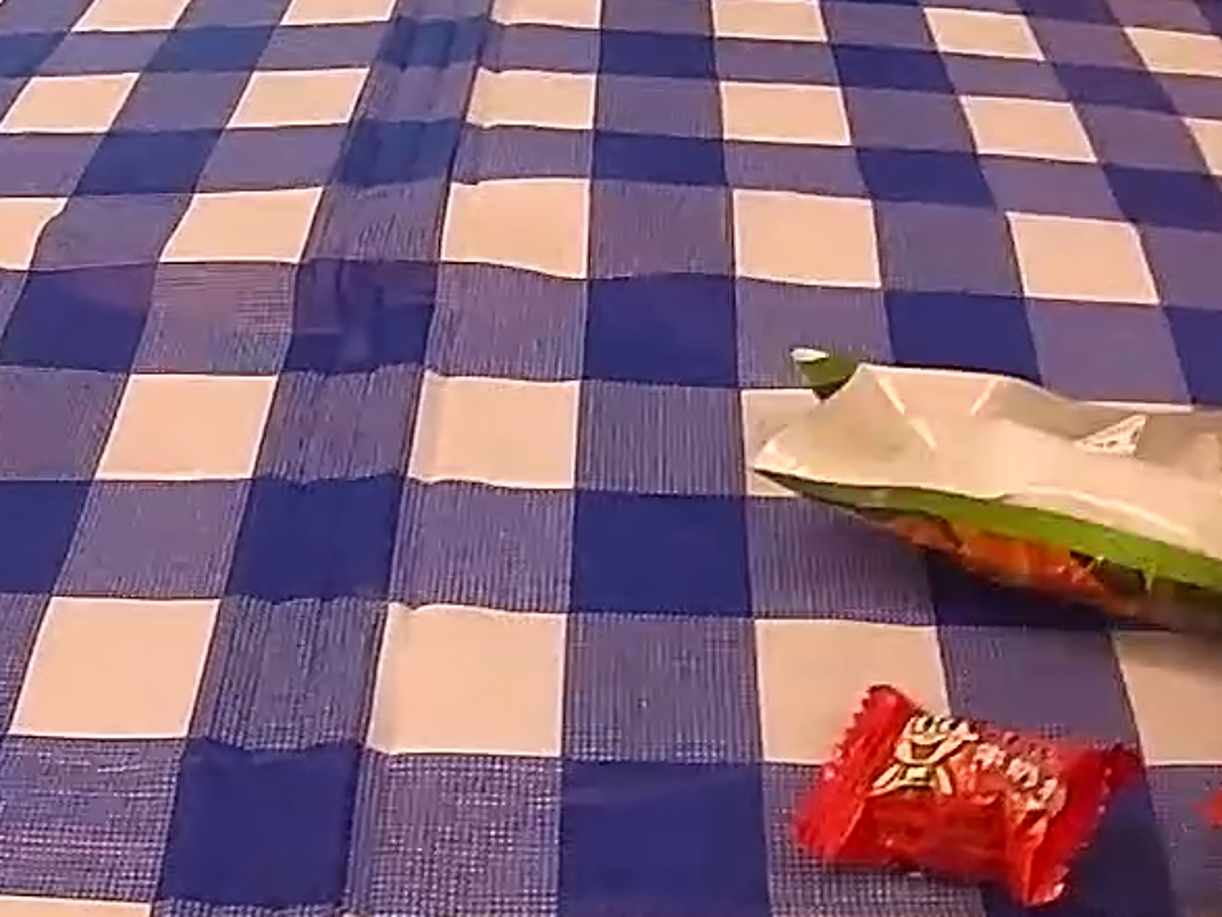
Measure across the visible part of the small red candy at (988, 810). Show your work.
Actual size ≈ 3.7 cm
Edge pixels: (822, 767), (1094, 838)
Size in pixels = √((1094 − 822)² + (838 − 767)²) = 281 px
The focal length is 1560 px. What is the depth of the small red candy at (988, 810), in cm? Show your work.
Depth = focal length × actual size / size in pixels = 1560 × 3.7 / 281 = 20.5 cm
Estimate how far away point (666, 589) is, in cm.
23.7
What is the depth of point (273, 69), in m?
0.339
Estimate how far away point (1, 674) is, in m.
0.212
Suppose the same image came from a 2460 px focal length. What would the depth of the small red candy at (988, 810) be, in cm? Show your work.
Depth = focal length × actual size / size in pixels = 2460 × 3.7 / 281 = 32.4 cm
